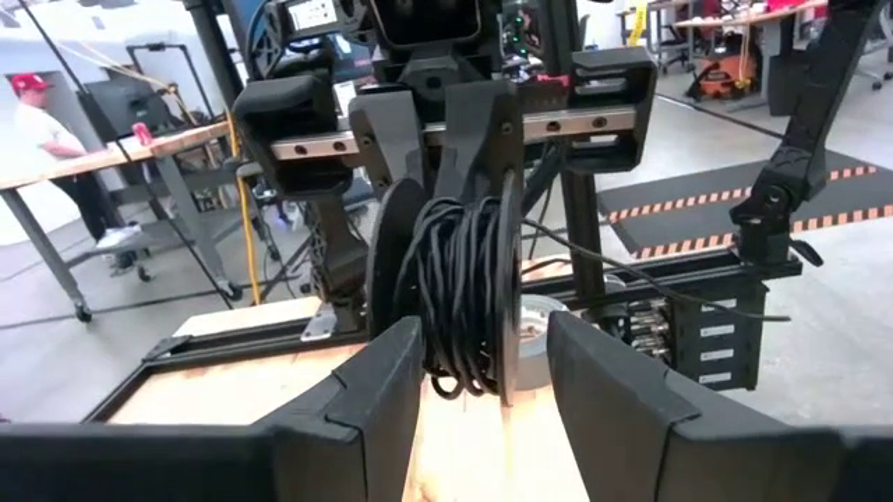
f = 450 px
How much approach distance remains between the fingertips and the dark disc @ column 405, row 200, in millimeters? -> 43
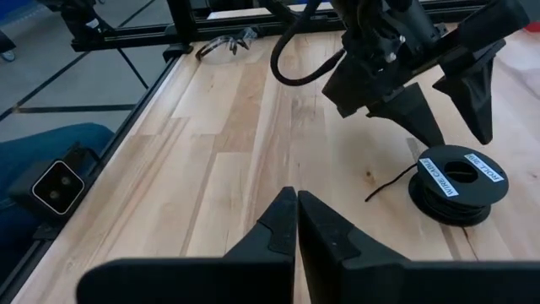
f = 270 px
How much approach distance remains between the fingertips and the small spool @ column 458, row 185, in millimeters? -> 107
